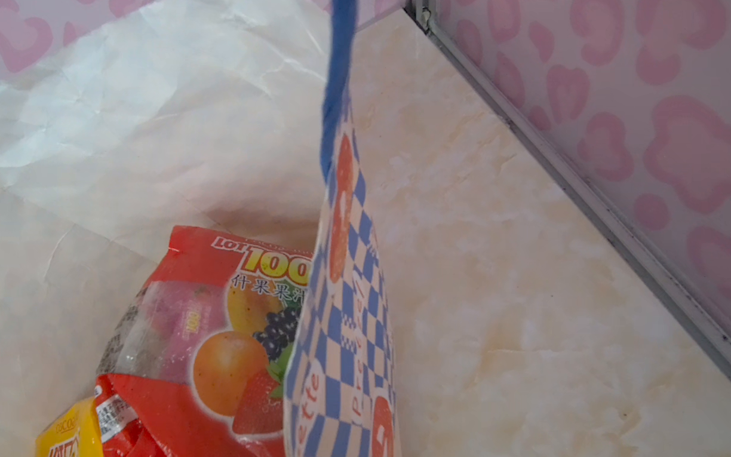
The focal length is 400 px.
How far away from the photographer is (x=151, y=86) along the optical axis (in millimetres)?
167

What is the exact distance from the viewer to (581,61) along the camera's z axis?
1.398ft

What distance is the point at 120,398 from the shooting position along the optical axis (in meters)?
0.14

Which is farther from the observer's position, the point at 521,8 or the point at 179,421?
the point at 521,8

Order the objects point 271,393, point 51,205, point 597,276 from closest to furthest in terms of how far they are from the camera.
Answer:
point 271,393 < point 51,205 < point 597,276

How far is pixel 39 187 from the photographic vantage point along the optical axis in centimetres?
18.0

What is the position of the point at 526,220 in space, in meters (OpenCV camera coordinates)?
(0.140, -0.004, 0.403)

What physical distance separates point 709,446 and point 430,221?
0.24 metres

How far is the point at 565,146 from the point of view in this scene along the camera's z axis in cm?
48.7

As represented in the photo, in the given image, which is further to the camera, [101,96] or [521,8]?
[521,8]

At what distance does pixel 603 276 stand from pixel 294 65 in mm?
310

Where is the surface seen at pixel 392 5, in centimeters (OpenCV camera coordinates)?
(2.8, -27.9, 59.7)

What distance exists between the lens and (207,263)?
0.19m

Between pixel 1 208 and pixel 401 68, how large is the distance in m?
0.44

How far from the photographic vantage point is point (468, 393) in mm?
334

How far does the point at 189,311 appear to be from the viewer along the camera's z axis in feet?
0.56

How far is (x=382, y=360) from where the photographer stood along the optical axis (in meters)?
0.16

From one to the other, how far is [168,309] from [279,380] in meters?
0.06

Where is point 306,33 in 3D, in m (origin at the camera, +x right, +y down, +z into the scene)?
(-0.025, -0.071, 0.166)

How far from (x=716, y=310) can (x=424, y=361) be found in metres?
0.25

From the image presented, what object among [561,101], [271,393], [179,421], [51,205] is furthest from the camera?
[561,101]

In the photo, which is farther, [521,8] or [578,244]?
[521,8]

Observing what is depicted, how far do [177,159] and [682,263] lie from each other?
1.409ft
